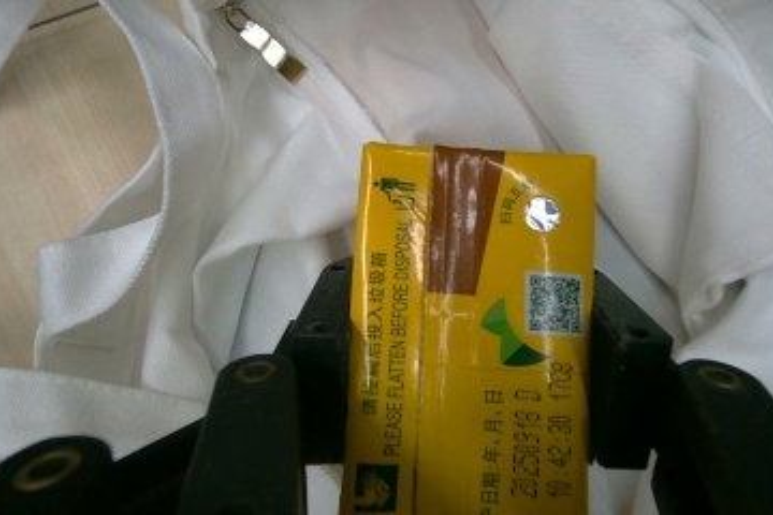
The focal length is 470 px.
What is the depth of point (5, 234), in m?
0.17
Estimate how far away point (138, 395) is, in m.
0.14
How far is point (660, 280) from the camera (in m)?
0.20
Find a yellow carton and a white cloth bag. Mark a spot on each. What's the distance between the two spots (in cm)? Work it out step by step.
Yellow carton: at (467, 430), depth ≈ 6.8 cm
White cloth bag: at (681, 89), depth ≈ 16.9 cm
Difference across the image ≈ 12.6 cm
Depth difference = 16.9 - 6.8 = 10.1 cm
Distance = √(difference across the image² + depth difference²) = √(12.6² + 10.1²) = 16.1 cm
